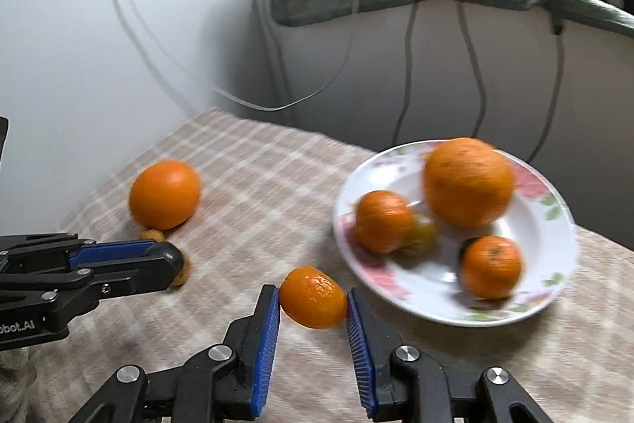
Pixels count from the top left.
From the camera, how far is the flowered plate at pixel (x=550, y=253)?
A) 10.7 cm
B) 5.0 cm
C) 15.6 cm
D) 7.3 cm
C)

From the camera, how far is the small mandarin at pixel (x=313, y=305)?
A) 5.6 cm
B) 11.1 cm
B)

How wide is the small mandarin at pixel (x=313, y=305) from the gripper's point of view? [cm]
2.8 cm.

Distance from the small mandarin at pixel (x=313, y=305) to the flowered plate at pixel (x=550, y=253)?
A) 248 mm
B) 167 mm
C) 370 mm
B)

